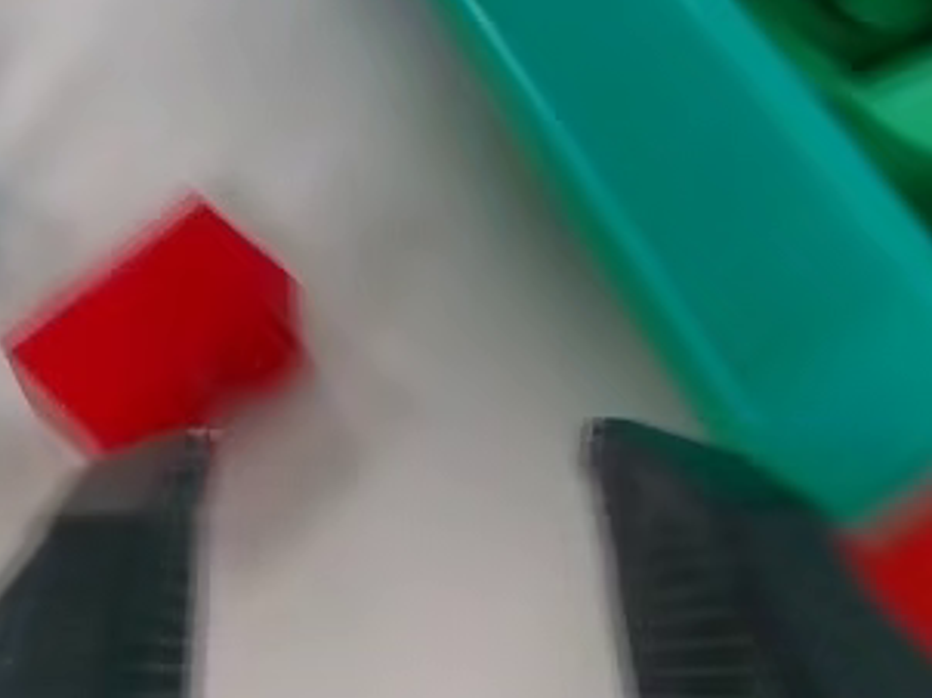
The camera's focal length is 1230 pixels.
the red block at (177, 335) measured width: 3.5 cm
the red block at (177, 335) camera depth: 15.9 cm
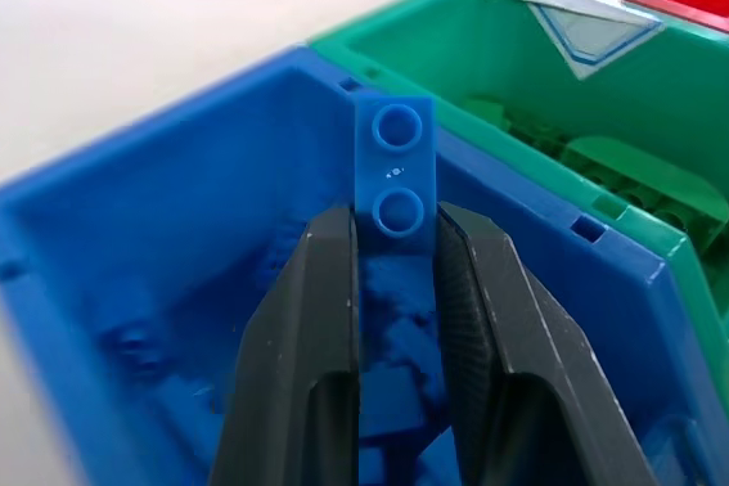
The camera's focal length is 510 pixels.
the small blue block at (394, 188) measured width: 1.4 cm
the green bin camera depth: 21.8 cm
